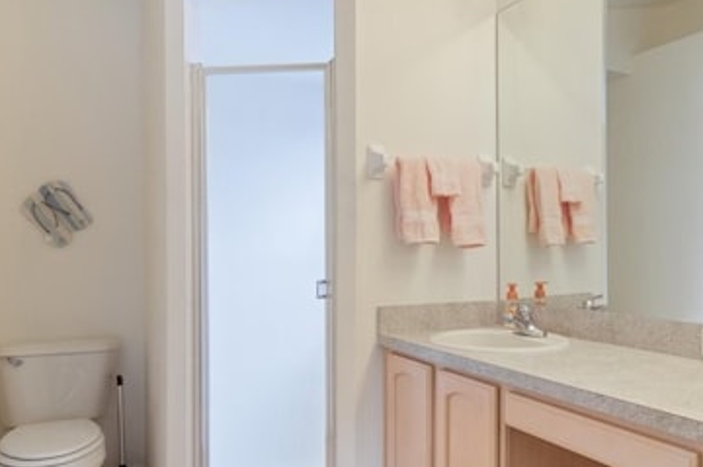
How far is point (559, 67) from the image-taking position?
2191mm

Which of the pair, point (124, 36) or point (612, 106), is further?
point (124, 36)

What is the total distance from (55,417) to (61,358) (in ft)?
0.85

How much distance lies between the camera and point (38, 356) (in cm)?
269

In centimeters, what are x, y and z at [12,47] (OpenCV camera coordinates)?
(-154, -85, 298)

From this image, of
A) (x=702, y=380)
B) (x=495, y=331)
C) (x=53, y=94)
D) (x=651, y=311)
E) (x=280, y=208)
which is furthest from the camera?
(x=53, y=94)

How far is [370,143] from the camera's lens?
216cm

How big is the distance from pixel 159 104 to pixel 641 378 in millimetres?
2069

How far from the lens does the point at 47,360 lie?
2.71 meters

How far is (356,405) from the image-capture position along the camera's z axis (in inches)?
84.2

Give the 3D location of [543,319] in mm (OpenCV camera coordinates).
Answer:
(768, 341, 2167)

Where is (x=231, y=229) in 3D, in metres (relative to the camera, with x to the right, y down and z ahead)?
(-0.49, -0.01, 2.55)

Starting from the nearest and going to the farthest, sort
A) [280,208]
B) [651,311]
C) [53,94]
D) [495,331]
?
1. [651,311]
2. [495,331]
3. [280,208]
4. [53,94]

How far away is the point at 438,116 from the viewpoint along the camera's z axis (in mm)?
2290

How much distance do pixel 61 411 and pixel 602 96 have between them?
8.62 feet

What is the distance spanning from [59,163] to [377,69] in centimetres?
171

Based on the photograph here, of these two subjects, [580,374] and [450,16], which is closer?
[580,374]

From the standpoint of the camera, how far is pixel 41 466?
221 centimetres

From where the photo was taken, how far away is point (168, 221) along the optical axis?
234 centimetres

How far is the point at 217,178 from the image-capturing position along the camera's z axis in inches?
99.8

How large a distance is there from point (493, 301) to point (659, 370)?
930 mm

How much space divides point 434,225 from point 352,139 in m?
0.44

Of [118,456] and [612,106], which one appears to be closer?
[612,106]
